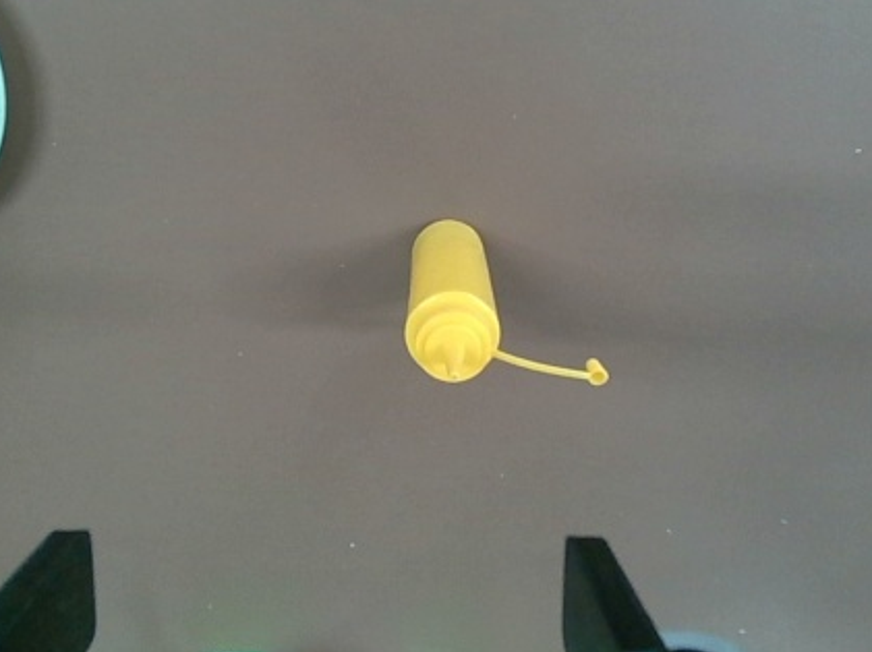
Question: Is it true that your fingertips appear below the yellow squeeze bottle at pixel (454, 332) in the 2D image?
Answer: yes

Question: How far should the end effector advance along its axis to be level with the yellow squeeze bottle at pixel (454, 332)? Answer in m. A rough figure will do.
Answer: 0.23 metres

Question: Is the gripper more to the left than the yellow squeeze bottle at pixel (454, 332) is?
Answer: yes

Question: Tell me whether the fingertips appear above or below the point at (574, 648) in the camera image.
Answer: above

